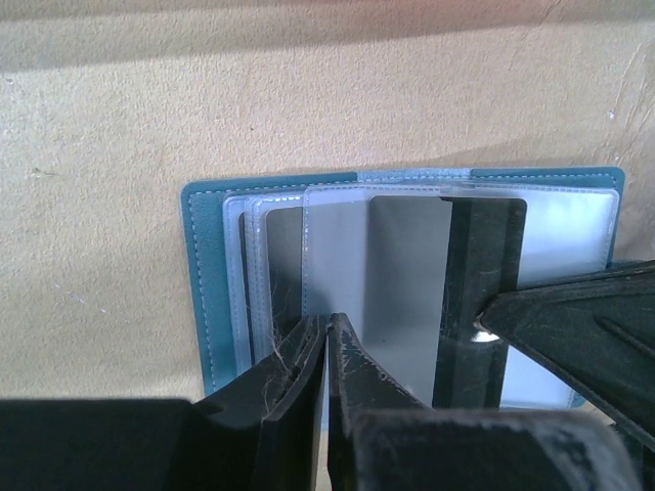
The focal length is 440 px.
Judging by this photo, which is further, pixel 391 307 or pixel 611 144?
pixel 611 144

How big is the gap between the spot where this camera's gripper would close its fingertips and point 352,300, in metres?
0.012

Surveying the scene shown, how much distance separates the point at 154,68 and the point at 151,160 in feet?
0.085

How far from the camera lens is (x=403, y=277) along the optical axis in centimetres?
15.0

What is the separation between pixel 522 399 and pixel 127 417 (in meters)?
0.169

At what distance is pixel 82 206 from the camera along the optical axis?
0.431 feet

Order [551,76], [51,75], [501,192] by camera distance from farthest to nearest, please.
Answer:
1. [551,76]
2. [501,192]
3. [51,75]

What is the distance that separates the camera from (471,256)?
0.149 metres

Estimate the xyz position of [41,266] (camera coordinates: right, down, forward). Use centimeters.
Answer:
(-8.4, 0.6, 13.3)

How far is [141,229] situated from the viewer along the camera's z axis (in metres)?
0.138

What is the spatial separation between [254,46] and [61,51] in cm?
5.1

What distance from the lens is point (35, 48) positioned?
0.386 ft

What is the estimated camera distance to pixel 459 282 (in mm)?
151

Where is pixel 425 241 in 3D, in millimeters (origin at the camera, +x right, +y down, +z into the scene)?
(33, -1, 147)

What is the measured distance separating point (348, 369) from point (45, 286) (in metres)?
0.100

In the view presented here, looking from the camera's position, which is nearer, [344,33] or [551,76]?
[344,33]

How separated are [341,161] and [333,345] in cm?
6.8

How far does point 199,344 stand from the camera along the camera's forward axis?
0.504 ft

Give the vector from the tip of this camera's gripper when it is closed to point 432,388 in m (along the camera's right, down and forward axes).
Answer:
(0.040, 0.027, 0.014)

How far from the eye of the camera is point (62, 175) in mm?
128

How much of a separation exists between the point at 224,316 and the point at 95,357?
43 millimetres

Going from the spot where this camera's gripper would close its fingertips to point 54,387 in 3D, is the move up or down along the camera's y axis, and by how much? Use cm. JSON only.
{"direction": "down", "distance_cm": 1.9}

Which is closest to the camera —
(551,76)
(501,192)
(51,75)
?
(51,75)

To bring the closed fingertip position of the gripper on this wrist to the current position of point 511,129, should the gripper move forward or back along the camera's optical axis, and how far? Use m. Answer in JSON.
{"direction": "forward", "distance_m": 0.019}

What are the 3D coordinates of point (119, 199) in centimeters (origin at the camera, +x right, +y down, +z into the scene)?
(-6.2, -1.4, 13.4)

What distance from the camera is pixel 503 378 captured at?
0.163 metres

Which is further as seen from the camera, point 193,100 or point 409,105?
point 409,105
